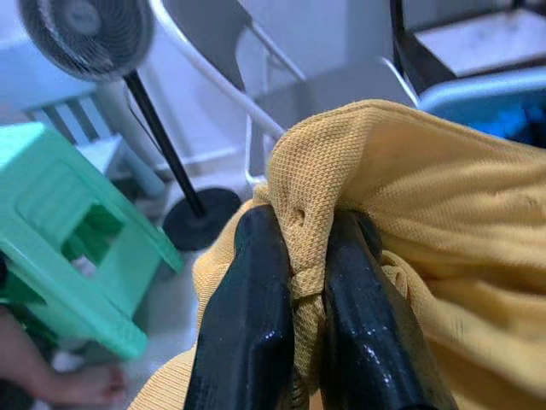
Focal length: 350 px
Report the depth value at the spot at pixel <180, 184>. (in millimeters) About 1123 millimeters.
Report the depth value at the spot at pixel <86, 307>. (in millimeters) About 816 millimeters.
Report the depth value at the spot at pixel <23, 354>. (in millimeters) About 806 millimeters.
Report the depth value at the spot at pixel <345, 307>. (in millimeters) About 59 millimeters.
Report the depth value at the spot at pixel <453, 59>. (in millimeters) About 807 millimeters.
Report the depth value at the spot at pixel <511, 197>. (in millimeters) About 113 millimeters.
